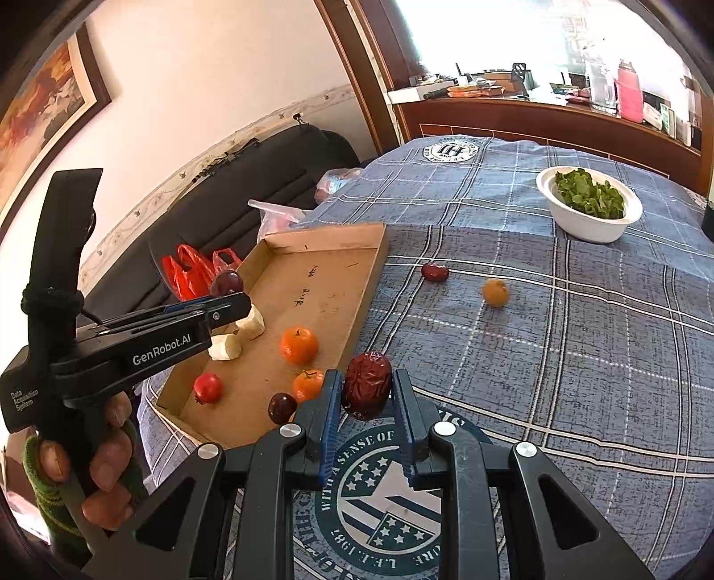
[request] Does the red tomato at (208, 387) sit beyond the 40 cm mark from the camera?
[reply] nope
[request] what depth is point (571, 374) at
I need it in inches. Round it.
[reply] Close to 7 in.
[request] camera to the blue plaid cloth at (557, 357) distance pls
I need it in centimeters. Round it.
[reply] Maybe 18 cm.
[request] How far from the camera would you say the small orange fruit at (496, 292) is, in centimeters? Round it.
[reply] The depth is 23 cm.
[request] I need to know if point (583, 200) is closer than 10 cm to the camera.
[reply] nope
